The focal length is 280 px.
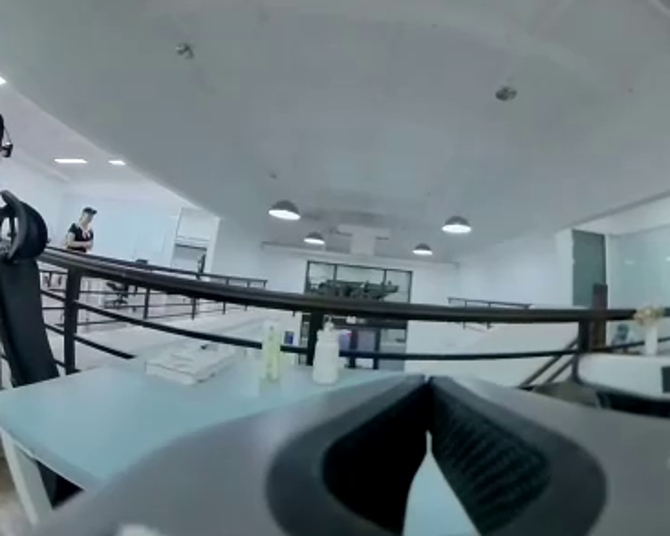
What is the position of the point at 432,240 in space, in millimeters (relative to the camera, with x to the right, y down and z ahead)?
(2395, -671, 6513)

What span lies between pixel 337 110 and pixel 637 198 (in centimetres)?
413.8

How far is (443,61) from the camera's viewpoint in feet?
7.78

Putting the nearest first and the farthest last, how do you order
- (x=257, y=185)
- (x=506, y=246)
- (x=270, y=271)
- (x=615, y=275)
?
(x=615, y=275) → (x=506, y=246) → (x=257, y=185) → (x=270, y=271)

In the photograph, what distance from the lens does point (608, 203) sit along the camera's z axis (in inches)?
88.81

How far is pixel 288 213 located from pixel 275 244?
9.556 ft

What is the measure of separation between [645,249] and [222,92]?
23.789 feet

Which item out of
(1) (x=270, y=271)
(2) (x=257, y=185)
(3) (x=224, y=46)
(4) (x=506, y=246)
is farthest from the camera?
(1) (x=270, y=271)

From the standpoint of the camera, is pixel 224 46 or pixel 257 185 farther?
pixel 257 185

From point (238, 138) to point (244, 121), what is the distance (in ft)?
1.68

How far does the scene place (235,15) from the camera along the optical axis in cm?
231.2

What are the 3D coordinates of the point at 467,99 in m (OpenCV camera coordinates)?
(1.574, -2.165, 2.833)

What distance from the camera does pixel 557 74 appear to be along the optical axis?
1923mm

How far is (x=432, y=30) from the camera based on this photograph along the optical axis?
2.02 meters

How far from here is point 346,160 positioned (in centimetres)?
502.5

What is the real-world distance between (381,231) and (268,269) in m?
3.06

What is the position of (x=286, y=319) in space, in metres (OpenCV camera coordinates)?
(-1.510, 1.570, 8.799)

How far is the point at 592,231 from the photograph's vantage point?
11.361 feet

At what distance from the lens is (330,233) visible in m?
7.33

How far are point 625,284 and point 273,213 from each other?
6.34 m

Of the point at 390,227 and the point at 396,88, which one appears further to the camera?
the point at 390,227

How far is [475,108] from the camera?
2.95 m
